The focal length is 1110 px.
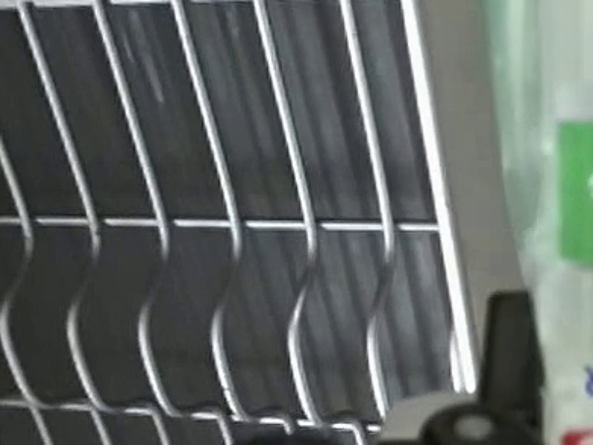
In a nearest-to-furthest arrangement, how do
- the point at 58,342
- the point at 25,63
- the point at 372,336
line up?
1. the point at 372,336
2. the point at 25,63
3. the point at 58,342

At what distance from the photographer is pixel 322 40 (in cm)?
37.7

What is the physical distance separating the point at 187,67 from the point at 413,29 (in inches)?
5.50

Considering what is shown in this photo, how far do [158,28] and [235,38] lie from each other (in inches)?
1.15

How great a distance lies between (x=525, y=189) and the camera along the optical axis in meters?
0.14

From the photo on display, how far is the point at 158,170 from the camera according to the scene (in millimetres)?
432

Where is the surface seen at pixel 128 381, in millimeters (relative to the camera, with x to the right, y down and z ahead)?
(-63, 62, 461)

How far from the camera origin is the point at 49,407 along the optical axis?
19.38 inches

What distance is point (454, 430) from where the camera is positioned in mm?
120

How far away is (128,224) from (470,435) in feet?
1.11

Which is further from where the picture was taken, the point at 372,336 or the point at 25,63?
the point at 25,63

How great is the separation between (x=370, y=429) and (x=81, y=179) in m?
0.14

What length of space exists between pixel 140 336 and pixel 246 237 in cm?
5.2

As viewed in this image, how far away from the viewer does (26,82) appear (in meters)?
0.44

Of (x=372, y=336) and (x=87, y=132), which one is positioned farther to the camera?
(x=87, y=132)

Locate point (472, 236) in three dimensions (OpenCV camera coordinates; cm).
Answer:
(5.0, 0.4, 31.6)

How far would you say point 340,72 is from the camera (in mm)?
380

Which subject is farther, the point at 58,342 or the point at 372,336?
the point at 58,342

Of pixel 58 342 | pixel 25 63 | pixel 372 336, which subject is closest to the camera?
pixel 372 336

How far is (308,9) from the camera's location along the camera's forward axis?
374 millimetres

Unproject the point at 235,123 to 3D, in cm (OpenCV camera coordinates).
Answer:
(-2.0, -3.5, 40.8)

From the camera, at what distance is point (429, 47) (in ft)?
0.93

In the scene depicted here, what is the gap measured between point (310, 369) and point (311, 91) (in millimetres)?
111
